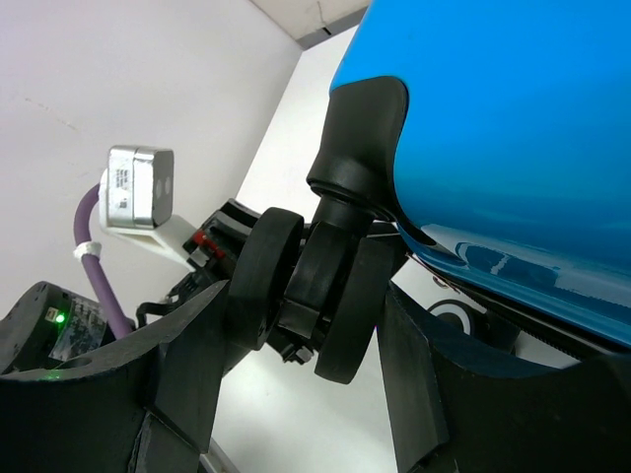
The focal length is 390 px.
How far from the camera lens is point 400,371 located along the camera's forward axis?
10.4 cm

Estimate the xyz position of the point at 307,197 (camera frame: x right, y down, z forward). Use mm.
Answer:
(-15, -60, 561)

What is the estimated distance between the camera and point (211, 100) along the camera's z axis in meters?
0.736

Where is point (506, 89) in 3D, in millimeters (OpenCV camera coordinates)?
(48, -38, 98)

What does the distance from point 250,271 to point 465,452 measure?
0.091 meters

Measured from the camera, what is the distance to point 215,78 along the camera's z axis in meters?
0.734

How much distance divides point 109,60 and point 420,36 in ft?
2.213

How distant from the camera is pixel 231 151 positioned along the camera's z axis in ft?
2.532

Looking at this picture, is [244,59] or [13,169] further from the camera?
[244,59]

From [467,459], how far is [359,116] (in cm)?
10.5

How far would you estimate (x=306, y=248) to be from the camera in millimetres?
142

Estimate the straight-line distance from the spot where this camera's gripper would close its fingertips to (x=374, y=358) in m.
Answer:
0.244

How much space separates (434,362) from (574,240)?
0.145 ft

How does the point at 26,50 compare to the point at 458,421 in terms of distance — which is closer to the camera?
the point at 458,421

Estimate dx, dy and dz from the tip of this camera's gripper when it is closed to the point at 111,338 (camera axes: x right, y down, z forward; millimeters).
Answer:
(-105, 34, 58)

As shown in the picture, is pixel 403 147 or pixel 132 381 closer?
pixel 132 381

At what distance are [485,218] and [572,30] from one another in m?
0.047

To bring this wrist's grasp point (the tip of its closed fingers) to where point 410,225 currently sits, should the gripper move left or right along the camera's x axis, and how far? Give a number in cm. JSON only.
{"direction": "right", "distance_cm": 3.7}

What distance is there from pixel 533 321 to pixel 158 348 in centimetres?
12.1

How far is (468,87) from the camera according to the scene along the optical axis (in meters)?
0.106

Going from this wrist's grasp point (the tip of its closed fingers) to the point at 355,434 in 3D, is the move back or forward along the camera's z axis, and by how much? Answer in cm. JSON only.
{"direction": "forward", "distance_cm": 19.8}

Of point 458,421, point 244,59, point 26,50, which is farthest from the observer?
point 244,59

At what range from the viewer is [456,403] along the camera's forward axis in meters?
0.061

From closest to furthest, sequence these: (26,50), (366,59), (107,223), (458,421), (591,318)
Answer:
(458,421)
(591,318)
(366,59)
(107,223)
(26,50)

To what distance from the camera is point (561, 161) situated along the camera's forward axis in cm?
8.7

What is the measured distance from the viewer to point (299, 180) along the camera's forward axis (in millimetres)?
598

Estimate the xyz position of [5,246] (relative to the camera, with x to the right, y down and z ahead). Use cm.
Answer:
(-48.0, 1.1, 59.3)
